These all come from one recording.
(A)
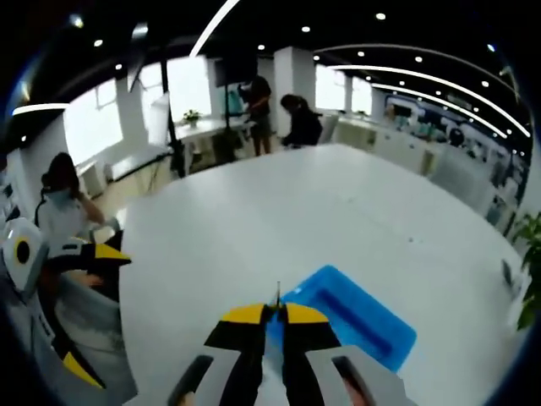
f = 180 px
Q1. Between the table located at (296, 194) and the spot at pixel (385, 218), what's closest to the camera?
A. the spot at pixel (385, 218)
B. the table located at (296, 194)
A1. A

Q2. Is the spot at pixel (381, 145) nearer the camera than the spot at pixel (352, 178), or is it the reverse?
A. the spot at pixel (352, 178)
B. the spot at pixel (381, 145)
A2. A

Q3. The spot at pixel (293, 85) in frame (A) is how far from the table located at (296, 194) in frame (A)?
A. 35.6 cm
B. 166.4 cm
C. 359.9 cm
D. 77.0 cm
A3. C

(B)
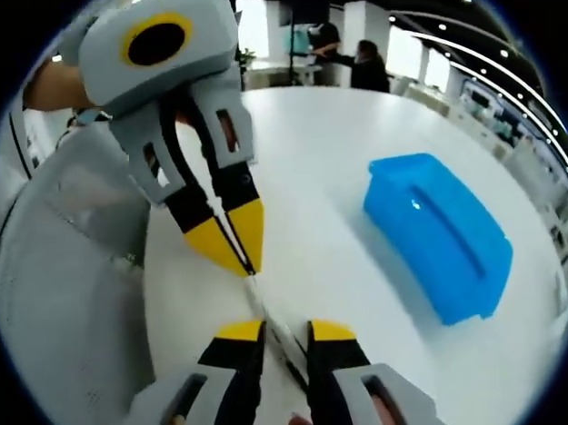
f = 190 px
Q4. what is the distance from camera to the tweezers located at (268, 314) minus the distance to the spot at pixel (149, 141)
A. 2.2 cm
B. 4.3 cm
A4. B

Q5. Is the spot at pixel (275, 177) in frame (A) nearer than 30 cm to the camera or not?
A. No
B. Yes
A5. A

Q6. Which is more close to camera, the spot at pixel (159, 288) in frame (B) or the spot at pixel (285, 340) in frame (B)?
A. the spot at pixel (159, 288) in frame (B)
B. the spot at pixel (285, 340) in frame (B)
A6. B

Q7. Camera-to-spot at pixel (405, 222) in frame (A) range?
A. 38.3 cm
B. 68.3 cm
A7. A

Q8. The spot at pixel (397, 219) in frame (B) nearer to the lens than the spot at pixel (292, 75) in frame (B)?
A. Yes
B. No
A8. A

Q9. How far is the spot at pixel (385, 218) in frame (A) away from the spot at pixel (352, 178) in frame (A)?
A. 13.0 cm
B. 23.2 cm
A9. B

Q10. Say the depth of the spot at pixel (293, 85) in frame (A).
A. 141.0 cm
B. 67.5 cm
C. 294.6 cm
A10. C

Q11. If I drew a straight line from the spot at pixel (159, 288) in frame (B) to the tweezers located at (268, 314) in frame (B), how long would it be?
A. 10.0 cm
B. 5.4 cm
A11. A

